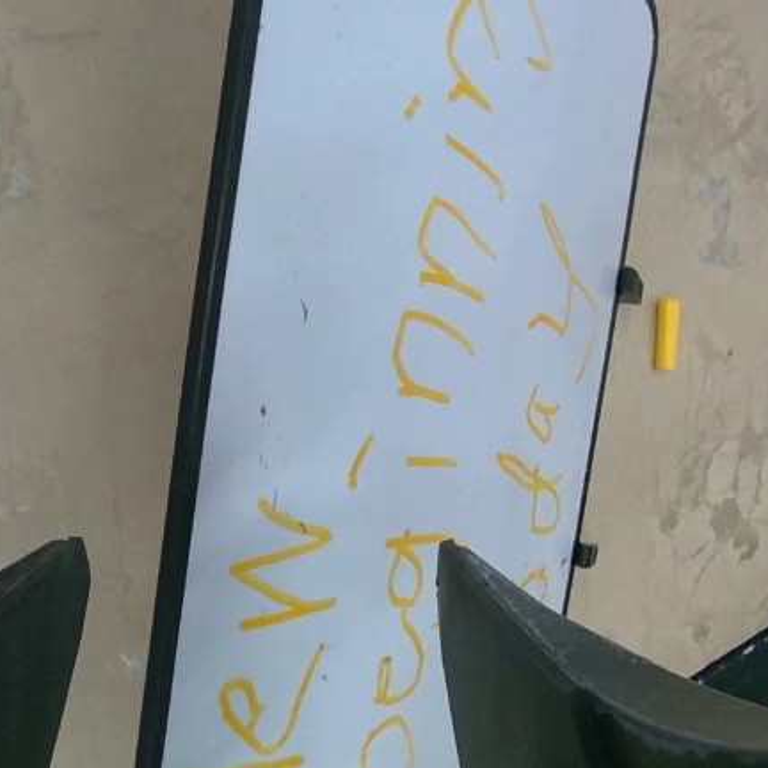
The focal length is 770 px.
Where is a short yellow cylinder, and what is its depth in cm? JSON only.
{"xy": [665, 345], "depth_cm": 45.2}
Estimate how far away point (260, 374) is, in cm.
20.5
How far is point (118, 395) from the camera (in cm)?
36.5
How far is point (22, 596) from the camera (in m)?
0.112
